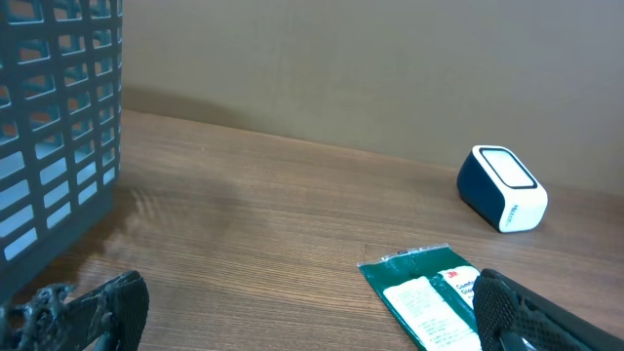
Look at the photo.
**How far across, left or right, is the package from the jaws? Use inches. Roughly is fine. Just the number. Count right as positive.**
5

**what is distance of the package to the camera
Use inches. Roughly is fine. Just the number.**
13

